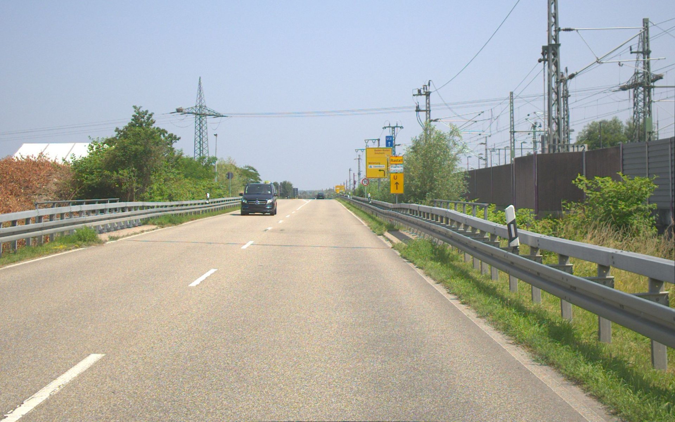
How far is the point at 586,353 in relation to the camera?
10592 millimetres

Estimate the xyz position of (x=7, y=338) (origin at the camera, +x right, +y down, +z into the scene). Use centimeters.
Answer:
(-333, 133, 1227)

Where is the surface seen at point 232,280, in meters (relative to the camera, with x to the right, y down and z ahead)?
(-1.74, 1.24, 20.49)

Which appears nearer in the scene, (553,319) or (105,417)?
(105,417)

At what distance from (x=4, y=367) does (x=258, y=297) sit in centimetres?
716

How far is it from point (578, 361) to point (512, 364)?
2.34 ft

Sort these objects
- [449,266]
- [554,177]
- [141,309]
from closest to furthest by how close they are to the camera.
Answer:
[141,309] → [449,266] → [554,177]

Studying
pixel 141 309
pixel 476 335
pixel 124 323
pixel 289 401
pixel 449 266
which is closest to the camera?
pixel 289 401

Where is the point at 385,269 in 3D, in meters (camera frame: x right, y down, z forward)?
(0.98, 1.22, 23.62)

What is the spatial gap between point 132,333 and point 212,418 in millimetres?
4832

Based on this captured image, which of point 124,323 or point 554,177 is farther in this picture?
point 554,177

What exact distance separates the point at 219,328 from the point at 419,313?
2.90 meters

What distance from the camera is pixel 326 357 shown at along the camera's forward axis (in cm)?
1118

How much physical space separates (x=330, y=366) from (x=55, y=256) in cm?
1684

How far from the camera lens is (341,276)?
21482 millimetres

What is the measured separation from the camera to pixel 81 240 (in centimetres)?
3038

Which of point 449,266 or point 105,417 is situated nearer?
point 105,417

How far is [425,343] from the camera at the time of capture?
40.0ft

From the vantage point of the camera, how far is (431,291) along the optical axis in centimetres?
1841

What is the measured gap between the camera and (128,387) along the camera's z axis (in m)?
9.39

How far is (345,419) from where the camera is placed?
816cm

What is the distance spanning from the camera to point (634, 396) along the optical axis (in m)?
8.44

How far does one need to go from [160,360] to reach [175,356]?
18 cm
